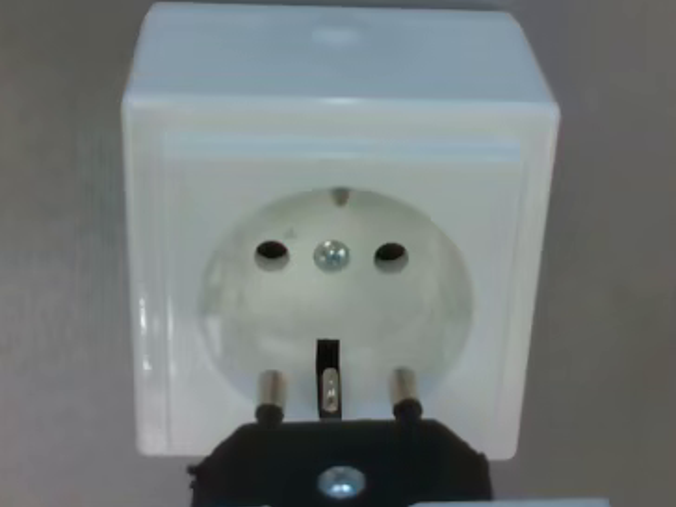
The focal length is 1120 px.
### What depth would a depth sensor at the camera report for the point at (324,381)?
~6.8 inches

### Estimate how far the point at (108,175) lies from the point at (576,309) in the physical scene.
~3.7 inches

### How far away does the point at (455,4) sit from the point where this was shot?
~7.5 inches

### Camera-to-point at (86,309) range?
~8.5 inches

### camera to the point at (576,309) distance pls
~8.7 inches

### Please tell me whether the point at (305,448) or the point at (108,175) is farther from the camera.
the point at (108,175)

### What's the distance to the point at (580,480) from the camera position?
~9.4 inches

